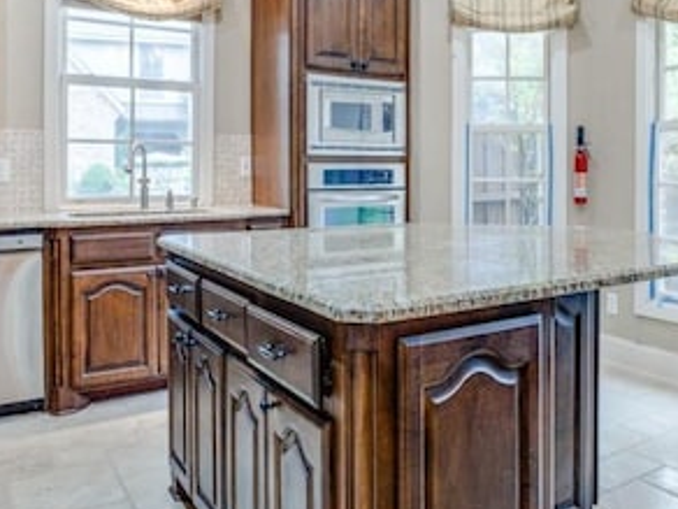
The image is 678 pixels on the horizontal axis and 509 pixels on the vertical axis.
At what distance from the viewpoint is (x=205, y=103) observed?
433 centimetres

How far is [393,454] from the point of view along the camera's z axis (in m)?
1.50

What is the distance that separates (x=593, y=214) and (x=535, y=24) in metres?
1.18

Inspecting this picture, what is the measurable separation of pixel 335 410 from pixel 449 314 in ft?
1.00

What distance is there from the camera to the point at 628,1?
3765mm

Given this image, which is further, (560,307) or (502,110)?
(502,110)

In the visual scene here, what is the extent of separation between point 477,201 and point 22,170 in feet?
8.53

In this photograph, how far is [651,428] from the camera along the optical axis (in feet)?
10.7

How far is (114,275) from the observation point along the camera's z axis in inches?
143

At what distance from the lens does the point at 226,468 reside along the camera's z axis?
7.02ft

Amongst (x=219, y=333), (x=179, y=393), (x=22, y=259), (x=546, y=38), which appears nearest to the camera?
(x=219, y=333)

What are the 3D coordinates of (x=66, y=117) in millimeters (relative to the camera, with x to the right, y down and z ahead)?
(-1502, -777, 4008)

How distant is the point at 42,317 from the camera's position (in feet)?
11.6

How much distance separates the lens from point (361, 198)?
14.0ft

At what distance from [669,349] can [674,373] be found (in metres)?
0.12

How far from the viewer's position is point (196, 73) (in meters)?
4.30

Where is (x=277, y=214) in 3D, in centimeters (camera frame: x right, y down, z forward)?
(-33, -24, 403)

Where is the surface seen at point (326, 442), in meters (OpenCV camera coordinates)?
(-0.02, 0.38, 1.54)

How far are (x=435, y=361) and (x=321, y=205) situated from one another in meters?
2.71

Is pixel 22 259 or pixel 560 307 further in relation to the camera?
pixel 22 259

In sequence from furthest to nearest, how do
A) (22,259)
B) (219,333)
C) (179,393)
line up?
(22,259), (179,393), (219,333)

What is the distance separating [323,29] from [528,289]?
2882 millimetres
